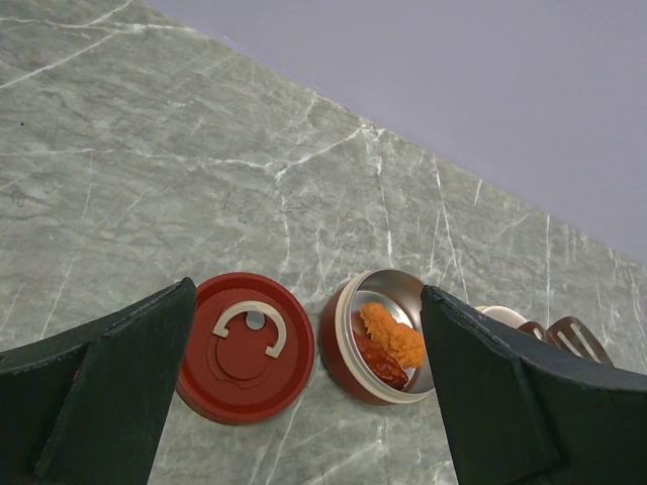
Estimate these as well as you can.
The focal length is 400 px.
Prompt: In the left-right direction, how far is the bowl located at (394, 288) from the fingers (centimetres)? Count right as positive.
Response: 7

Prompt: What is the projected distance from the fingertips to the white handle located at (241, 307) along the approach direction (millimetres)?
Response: 76

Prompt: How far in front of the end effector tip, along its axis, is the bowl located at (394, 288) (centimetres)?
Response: 13

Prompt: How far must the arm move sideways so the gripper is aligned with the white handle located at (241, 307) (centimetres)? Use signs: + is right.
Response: -6

